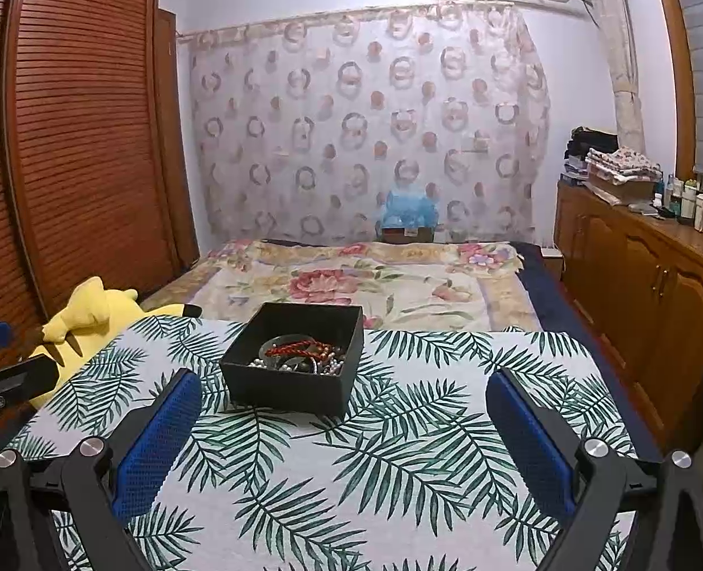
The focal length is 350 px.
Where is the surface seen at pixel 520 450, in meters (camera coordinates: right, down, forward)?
(0.049, 0.048, 0.086)

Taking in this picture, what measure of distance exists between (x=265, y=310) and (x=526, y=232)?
2.04 metres

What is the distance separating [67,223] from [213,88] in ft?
5.32

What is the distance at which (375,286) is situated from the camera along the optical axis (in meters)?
1.24

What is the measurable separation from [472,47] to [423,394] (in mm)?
2113

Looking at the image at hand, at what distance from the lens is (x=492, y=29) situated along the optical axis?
158.0 cm

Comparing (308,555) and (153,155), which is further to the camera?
(153,155)

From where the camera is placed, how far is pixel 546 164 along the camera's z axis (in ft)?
6.18

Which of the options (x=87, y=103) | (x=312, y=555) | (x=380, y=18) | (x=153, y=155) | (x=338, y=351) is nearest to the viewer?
(x=312, y=555)

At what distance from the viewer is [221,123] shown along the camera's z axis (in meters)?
2.07

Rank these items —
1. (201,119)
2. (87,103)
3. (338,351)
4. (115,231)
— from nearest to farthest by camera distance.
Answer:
(338,351)
(87,103)
(115,231)
(201,119)

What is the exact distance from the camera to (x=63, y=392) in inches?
13.58

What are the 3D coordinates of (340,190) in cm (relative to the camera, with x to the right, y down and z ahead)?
(-6.9, -59.6, 216.4)

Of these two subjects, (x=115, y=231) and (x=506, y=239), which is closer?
(x=115, y=231)

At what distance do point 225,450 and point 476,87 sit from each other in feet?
7.09

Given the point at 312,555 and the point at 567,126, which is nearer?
the point at 312,555

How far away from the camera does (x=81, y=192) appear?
34.08 inches

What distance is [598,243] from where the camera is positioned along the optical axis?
1462mm

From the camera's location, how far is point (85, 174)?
871mm

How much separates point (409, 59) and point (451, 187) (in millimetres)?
841

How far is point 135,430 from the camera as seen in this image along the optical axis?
7.5 centimetres

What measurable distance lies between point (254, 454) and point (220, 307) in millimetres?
901

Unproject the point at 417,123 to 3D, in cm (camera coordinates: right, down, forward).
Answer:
(40.1, -96.8, 193.7)
